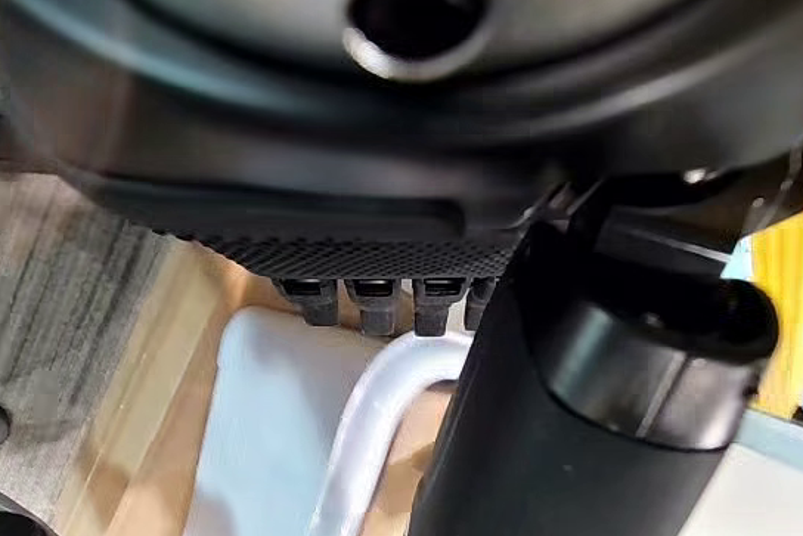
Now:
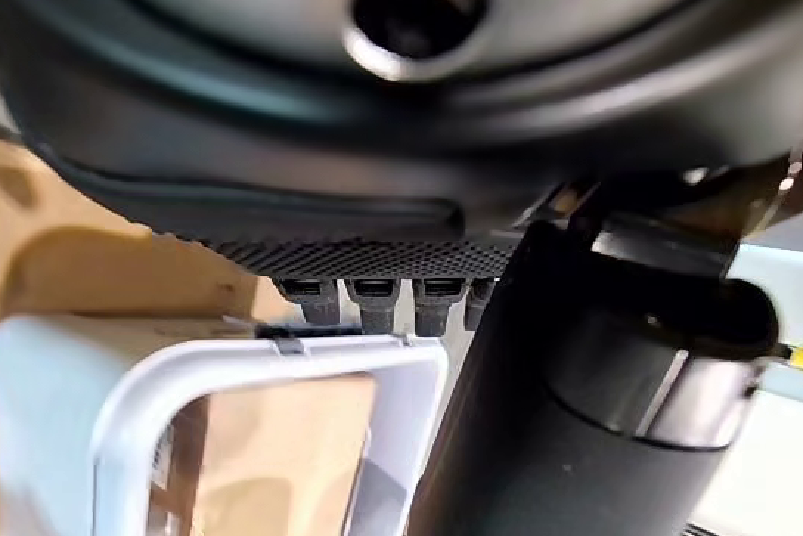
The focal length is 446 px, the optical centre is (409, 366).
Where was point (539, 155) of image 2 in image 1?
on the gripper
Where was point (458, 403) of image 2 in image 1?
on the gripper
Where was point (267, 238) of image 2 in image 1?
on the gripper
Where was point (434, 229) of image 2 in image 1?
on the gripper
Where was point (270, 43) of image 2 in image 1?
on the gripper
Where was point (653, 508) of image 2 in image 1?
on the gripper
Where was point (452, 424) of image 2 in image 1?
on the gripper
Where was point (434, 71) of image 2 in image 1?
on the gripper
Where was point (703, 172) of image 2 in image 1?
on the gripper
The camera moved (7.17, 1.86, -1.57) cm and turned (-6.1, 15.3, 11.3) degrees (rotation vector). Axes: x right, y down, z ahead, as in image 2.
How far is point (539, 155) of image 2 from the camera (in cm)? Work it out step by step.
Match in image 1: it moves with the camera, so can't triangulate
Depth by eye ≈ 4.9 cm
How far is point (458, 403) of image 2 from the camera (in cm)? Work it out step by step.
Match in image 1: it moves with the camera, so can't triangulate
Depth by eye ≈ 7.4 cm
